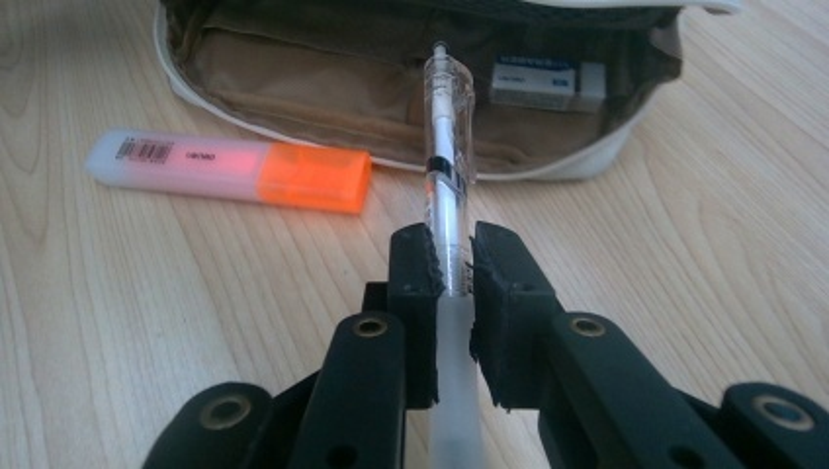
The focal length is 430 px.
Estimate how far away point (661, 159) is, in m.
0.168
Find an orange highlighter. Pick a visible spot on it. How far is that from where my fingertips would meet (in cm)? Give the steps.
Where the fingertips would meet: at (447, 258), depth: about 11.2 cm
Orange highlighter: at (304, 176), depth: about 15.9 cm
Forward = object depth - fingertip depth = 15.9 - 11.2 = 4.7 cm
Right of the fingertips: about -5.0 cm
Down from the fingertips: about -2.8 cm
Straight-line distance = sqrt(forward^2 + right^2 + down^2) = sqrt(4.7^2 + (-5.0)^2 + (-2.8)^2) = 7.4 cm
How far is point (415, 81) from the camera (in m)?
0.180
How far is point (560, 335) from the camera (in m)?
0.067
